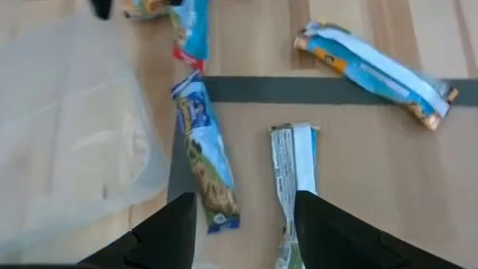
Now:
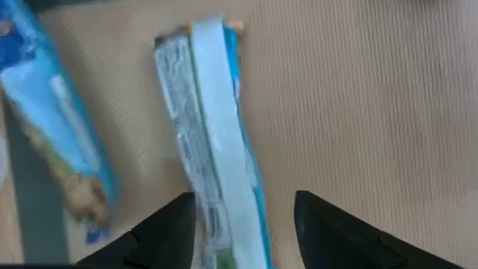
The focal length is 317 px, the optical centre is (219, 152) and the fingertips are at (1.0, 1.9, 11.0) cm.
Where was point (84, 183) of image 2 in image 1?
[229, 191]
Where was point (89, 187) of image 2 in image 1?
[231, 193]
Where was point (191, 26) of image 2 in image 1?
[292, 125]
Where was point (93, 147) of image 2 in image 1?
[232, 174]
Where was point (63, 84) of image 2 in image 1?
[222, 140]
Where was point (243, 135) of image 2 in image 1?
[316, 185]
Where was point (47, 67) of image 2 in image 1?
[215, 130]
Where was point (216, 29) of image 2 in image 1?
[306, 127]
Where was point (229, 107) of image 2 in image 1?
[310, 166]
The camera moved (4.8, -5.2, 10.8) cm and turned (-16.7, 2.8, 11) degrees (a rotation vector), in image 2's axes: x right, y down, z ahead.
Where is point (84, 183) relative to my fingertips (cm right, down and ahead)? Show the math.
In image 1: (229, 191)
Lens distortion: small
Without the rotation = (229, 191) rotated by (16.7, -2.8, -11) degrees = (212, 97)
Parallax in x = 212 - 84 = 128 px
Pixels from centre = 212 - 219 = -7 px
Depth = (focal length * move right - pixels from centre * move ahead) / parallax = (317 * 4.8 - (-7) * 10.8) / 128 = (1521.6 - (-75.6)) / 128 = 1597.2 / 128 = 12.5 cm
Right of the camera = (x - centre x) * depth / focal length = (84 - 219) * 12.5 / 317 = -5.3 cm
Down from the camera = (y - centre y) * depth / focal length = (183 - 152) * 12.5 / 317 = 1.2 cm
From the fingertips = (right, down, depth) - fingertips = (-5.3, 1.2, 12.5) - (1.0, 1.9, 11.0) = (-6.3, -0.7, 1.5) cm
Between the fingers? no
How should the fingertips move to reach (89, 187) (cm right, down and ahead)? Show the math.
In image 1: (231, 193)
Lens distortion: small
Without the rotation = (231, 193) rotated by (16.7, -2.8, -11) degrees = (214, 99)
Parallax in x = 214 - 89 = 125 px
Pixels from centre = 214 - 219 = -5 px
Depth = (focal length * move right - pixels from centre * move ahead) / parallax = (317 * 4.8 - (-5) * 10.8) / 125 = (1521.6 - (-54)) / 125 = 1575.6 / 125 = 12.6 cm
Right of the camera = (x - centre x) * depth / focal length = (89 - 219) * 12.6 / 317 = -5.2 cm
Down from the camera = (y - centre y) * depth / focal length = (187 - 152) * 12.6 / 317 = 1.4 cm
From the fingertips = (right, down, depth) - fingertips = (-5.2, 1.4, 12.6) - (1.0, 1.9, 11.0) = (-6.2, -0.5, 1.6) cm
Between the fingers? no
